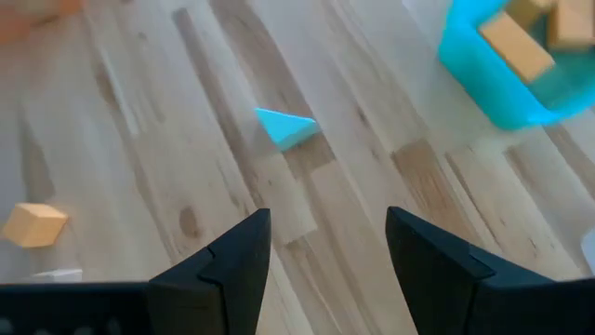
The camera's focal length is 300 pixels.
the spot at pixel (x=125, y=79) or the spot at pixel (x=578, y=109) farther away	The spot at pixel (x=125, y=79).
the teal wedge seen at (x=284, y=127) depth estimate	26.3 centimetres.
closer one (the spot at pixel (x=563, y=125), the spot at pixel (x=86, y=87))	The spot at pixel (x=563, y=125).
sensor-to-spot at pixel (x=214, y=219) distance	28.4 centimetres.
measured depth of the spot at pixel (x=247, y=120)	30.0 centimetres.
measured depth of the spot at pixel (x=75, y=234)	29.3 centimetres.
